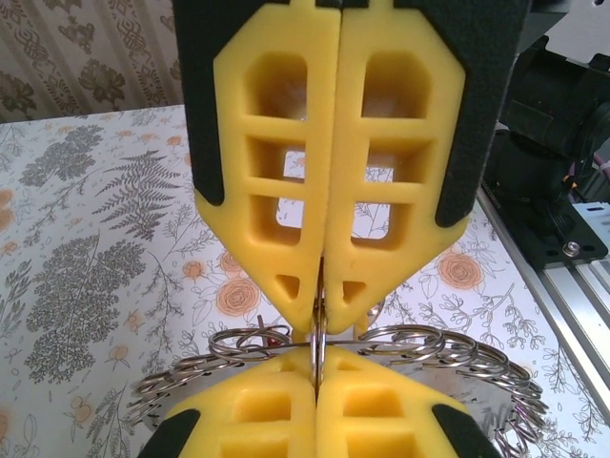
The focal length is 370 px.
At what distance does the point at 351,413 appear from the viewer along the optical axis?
0.073 meters

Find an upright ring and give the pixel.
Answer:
[318, 329]

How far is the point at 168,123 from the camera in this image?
52.5cm

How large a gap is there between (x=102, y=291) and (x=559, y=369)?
39.0 centimetres

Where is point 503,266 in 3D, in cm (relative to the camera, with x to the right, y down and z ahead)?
(17.9, 3.4, 33.9)

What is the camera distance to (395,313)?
1.029ft

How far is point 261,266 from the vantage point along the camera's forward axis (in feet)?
0.244

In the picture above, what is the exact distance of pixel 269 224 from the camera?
0.078 m

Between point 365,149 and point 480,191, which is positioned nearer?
point 365,149

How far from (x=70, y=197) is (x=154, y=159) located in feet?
0.349

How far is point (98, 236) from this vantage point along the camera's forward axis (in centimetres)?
39.0

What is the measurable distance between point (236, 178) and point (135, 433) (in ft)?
0.893

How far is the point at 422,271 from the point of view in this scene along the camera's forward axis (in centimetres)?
34.0

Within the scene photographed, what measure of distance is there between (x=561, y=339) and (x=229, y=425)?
1.048 ft

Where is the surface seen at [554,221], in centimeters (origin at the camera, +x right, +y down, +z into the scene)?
(23.6, -0.7, 35.3)

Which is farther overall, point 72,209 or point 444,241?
point 72,209

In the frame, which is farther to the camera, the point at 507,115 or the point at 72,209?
the point at 72,209

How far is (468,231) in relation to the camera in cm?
36.8
